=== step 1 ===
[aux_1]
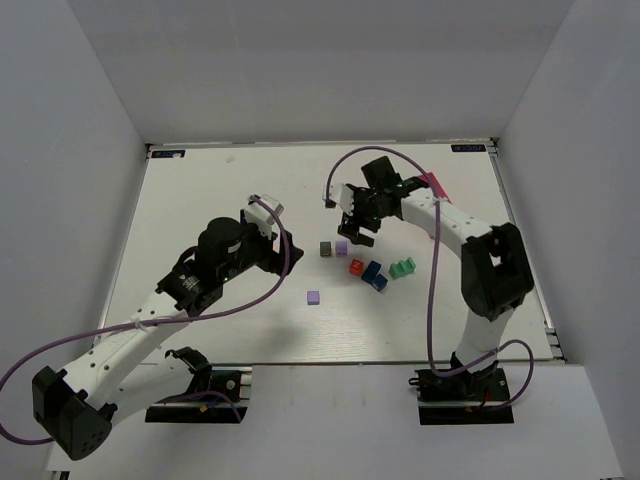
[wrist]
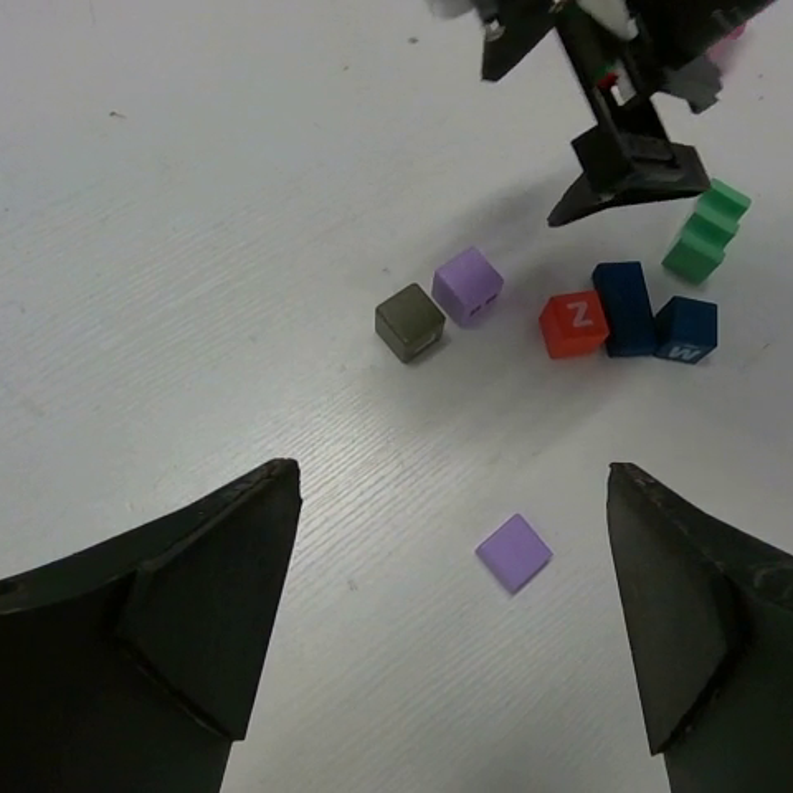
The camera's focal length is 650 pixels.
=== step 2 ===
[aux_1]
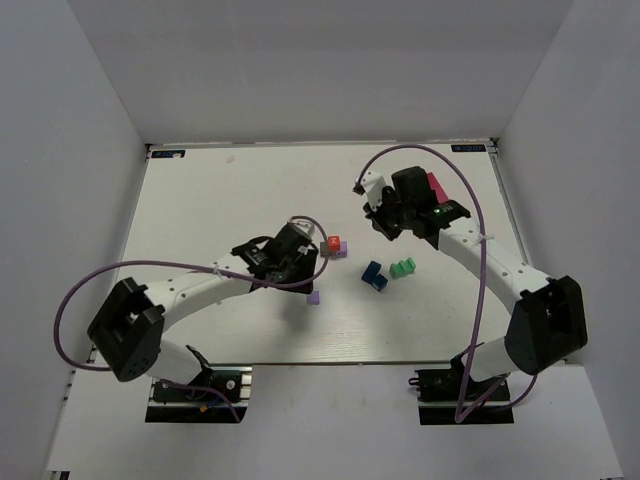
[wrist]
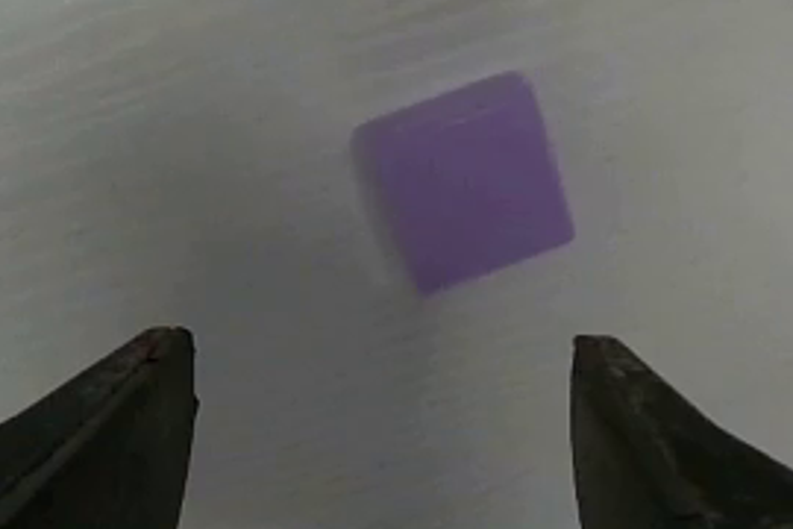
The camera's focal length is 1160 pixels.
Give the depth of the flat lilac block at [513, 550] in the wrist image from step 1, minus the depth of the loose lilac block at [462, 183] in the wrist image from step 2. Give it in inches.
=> 5.8 inches.
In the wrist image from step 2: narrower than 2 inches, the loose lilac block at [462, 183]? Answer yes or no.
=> Yes.
